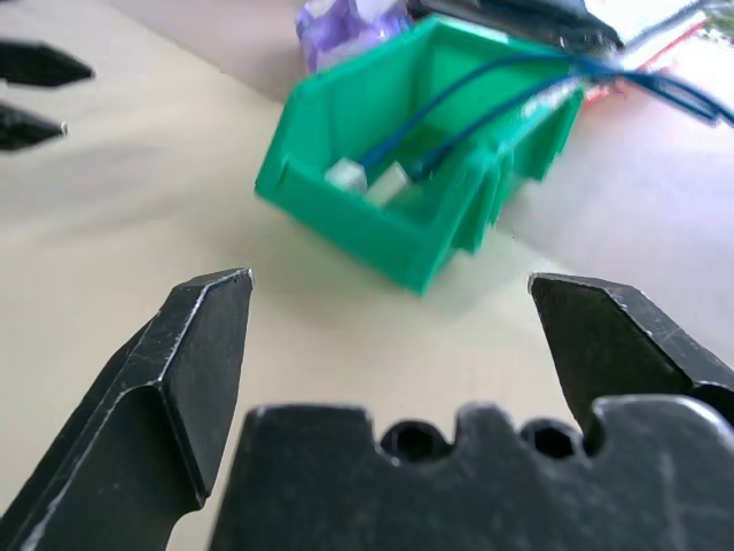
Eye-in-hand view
Is distance camera to the spot at pixel (184, 339) smaller than 3 cm? Answer: Nope
Is distance camera to the spot at pixel (704, 359) smaller than 10 cm? Answer: Yep
Is distance camera to the spot at pixel (444, 215) smaller than 50 cm? Answer: Yep
Is distance camera to the spot at pixel (700, 279) smaller than 60 cm? Answer: Yep
Is distance camera to the spot at pixel (601, 119) smaller than 20 cm? Answer: Nope
Is distance camera to the spot at pixel (234, 258) smaller than 40 cm? Answer: Yep
